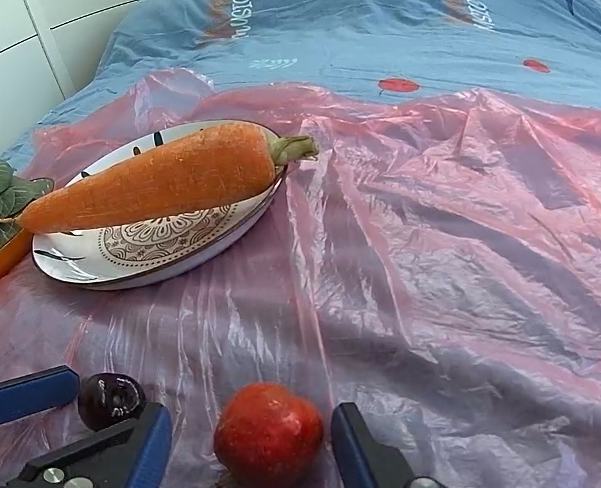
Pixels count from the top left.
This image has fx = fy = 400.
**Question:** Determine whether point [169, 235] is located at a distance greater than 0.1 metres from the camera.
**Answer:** Yes.

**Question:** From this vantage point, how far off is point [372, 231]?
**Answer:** 0.193 metres.

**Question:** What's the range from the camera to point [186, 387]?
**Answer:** 0.145 metres.

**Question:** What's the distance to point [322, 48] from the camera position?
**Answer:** 0.555 metres.

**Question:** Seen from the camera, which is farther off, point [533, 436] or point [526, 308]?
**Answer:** Point [526, 308].

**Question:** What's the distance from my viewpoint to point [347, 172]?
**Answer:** 0.243 metres.

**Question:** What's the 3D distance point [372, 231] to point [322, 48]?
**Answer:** 0.467 metres.

